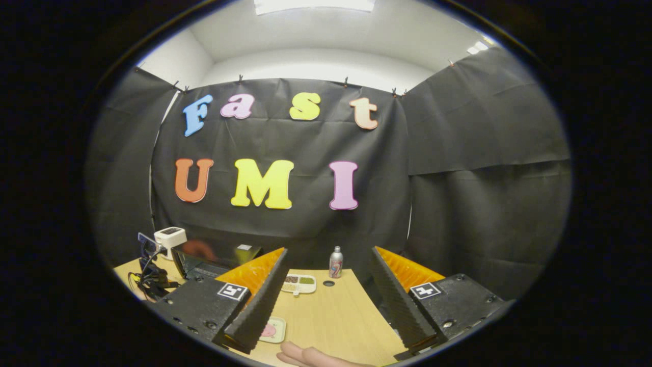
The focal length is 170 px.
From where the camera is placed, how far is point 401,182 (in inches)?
38.09

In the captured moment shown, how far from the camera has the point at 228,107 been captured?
2.678 ft

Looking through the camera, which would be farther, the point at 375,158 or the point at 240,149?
the point at 375,158

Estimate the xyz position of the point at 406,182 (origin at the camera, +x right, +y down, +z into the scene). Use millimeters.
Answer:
(516, -30, 971)

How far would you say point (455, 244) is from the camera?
1.865ft

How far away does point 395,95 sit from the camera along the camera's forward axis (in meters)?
1.04

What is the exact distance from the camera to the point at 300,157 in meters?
0.91

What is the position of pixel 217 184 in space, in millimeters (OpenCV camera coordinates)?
(-642, -18, 813)

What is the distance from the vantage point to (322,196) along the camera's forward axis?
0.90m

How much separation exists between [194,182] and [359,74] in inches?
62.59

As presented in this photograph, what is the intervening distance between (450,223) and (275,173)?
0.99 m

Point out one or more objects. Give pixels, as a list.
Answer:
- oven [213, 257]

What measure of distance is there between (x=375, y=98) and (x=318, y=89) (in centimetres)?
42.2

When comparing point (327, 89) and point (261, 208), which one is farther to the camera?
point (327, 89)

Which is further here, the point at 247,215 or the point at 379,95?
the point at 379,95

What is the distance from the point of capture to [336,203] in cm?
91.3

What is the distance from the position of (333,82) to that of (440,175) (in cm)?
100.9

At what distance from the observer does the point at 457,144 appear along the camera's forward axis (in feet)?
1.97
